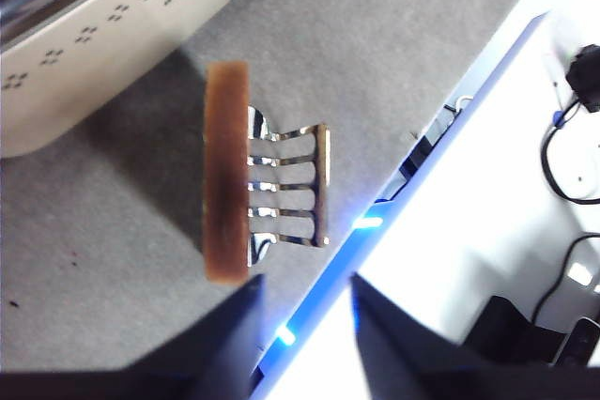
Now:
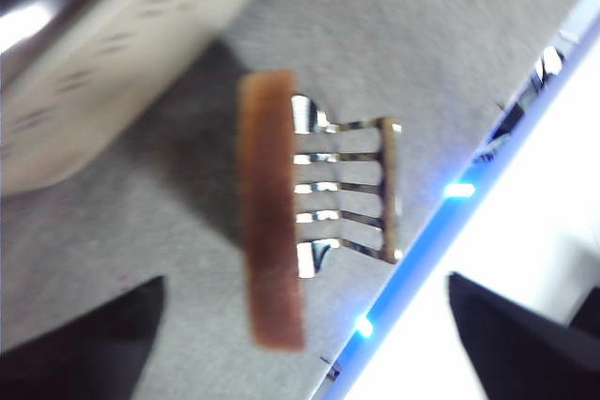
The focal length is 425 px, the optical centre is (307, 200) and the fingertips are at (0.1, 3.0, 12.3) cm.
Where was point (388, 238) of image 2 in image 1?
[319, 226]
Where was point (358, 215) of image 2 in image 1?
[294, 211]
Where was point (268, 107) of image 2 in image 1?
[229, 85]
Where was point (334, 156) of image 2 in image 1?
[276, 161]
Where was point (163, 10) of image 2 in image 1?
out of view
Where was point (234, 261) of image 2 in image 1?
[180, 246]
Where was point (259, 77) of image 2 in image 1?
[222, 62]
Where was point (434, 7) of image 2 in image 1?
[361, 49]
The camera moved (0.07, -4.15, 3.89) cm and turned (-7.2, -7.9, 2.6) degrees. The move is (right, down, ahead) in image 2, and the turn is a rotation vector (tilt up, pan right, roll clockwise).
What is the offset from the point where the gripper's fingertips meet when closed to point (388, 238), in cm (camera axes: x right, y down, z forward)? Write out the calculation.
In image 1: (319, 226)
Lens distortion: small
Without the rotation = (319, 226) rotated by (7.2, 7.9, -2.6) degrees = (378, 171)
Disparity in y = 171 - 238 = -67 px
Pixels from centre = 171 - 200 = -29 px
Depth = (focal length * move down - pixels from centre * move ahead) / disparity = (425 * (-4.15) - (-29) * 3.89) / (-67) = (-1763.75 - (-112.81)) / (-67) = -1650.94 / (-67) = 24.6 cm
Right of the camera = (x - centre x) * depth / focal length = (388 - 307) * 24.6 / 425 = 4.7 cm
Down from the camera = (y - centre y) * depth / focal length = (238 - 200) * 24.6 / 425 = 2.2 cm
Offset = (right, down, depth) - fingertips = (4.7, 2.2, 24.6) - (0.1, 3.0, 12.3) = (4.6, -0.8, 12.3) cm
Would closing now pinch that exact spot? no
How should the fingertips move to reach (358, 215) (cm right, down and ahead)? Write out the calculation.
In image 1: (294, 211)
Lens distortion: small
Without the rotation = (294, 211) rotated by (7.2, 7.9, -2.6) degrees = (352, 157)
Disparity in y = 157 - 215 = -58 px
Pixels from centre = 157 - 200 = -43 px
Depth = (focal length * move down - pixels from centre * move ahead) / disparity = (425 * (-4.15) - (-43) * 3.89) / (-58) = (-1763.75 - (-167.27)) / (-58) = -1596.48 / (-58) = 27.5 cm
Right of the camera = (x - centre x) * depth / focal length = (358 - 307) * 27.5 / 425 = 3.3 cm
Down from the camera = (y - centre y) * depth / focal length = (215 - 200) * 27.5 / 425 = 1.0 cm
Offset = (right, down, depth) - fingertips = (3.3, 1.0, 27.5) - (0.1, 3.0, 12.3) = (3.2, -2.0, 15.2) cm
Would closing now pinch that exact spot? no
